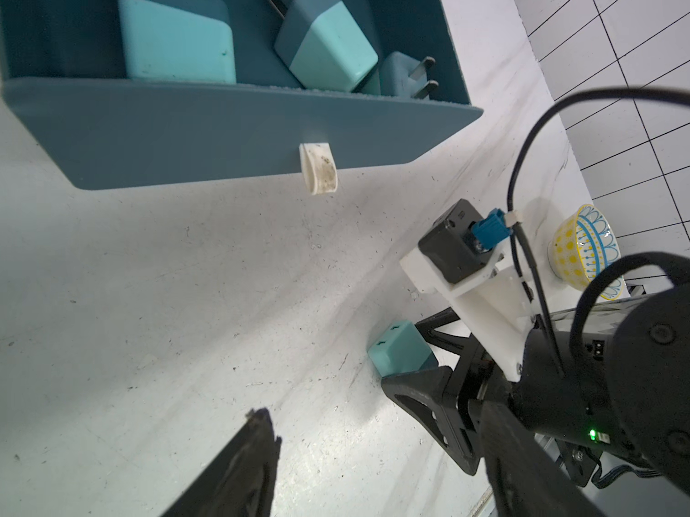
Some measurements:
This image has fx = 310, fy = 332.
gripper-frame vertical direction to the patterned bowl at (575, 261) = down
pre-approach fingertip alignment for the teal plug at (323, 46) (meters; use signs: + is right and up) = [-0.034, 0.107]
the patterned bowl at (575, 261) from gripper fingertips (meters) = 0.387
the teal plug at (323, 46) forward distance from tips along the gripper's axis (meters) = 0.185
